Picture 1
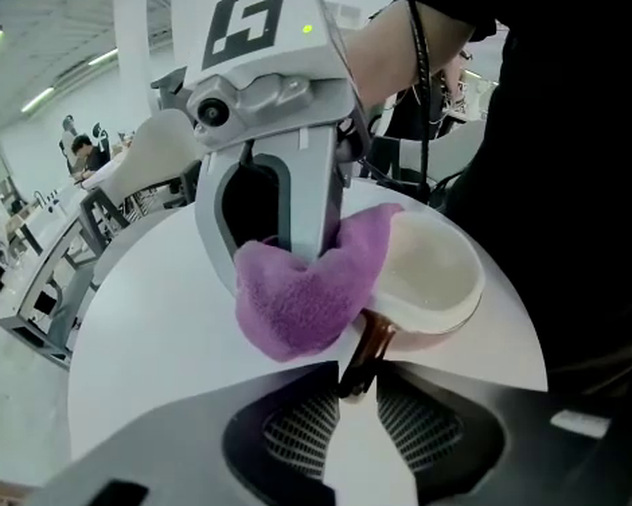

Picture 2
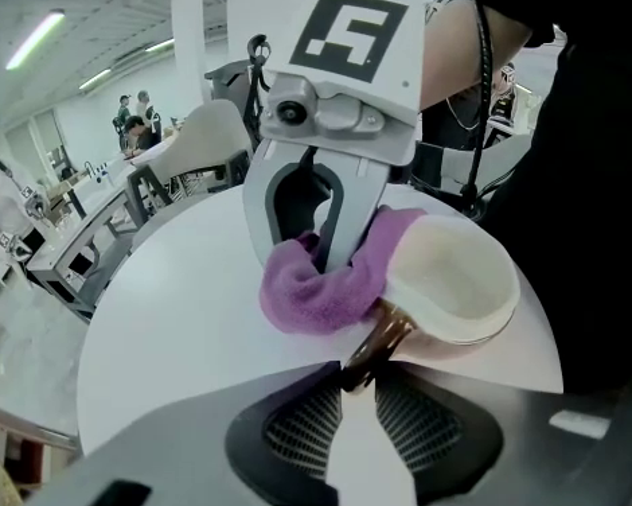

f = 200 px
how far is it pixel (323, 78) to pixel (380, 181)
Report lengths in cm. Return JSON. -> {"estimate_cm": 7.0}
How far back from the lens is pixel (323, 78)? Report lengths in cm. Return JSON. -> {"estimate_cm": 9.6}
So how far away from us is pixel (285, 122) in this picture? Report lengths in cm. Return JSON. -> {"estimate_cm": 12.0}
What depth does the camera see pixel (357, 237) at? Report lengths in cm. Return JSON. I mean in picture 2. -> {"estimate_cm": 13.0}
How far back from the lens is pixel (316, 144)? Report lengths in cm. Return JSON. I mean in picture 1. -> {"estimate_cm": 11.8}
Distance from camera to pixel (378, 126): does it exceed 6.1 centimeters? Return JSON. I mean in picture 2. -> {"estimate": true}
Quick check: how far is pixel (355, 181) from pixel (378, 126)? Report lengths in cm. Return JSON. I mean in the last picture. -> {"estimate_cm": 3.6}
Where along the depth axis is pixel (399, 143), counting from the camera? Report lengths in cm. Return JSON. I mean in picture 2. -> {"estimate_cm": 11.1}
